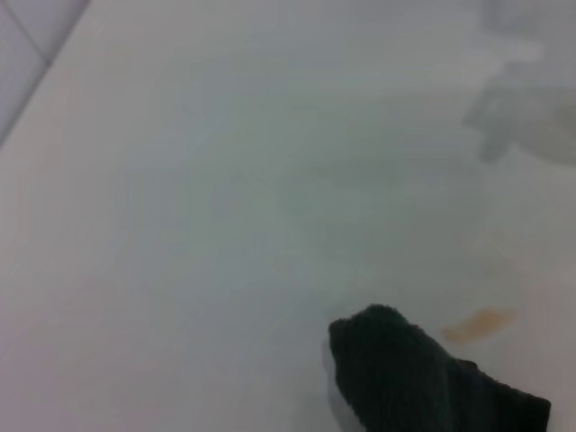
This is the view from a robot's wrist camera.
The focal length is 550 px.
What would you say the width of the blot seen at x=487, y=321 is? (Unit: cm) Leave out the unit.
1.0
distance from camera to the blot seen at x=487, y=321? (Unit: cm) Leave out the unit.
23.3
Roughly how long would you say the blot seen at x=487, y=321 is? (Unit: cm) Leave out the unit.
2.9
